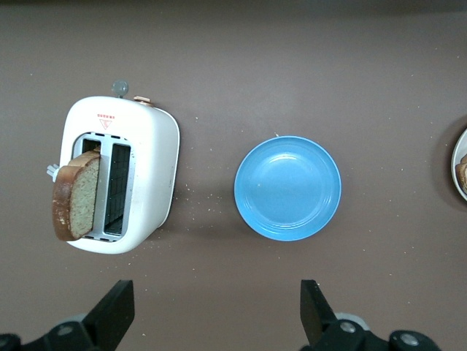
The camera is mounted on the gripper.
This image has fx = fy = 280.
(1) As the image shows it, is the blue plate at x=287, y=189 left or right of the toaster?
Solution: Right
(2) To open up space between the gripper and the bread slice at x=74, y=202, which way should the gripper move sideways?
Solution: Right
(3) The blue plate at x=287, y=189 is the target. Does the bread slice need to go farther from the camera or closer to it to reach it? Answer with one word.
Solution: Farther
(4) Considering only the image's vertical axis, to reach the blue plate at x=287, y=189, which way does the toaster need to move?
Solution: Down
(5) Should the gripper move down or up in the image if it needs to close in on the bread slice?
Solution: Up
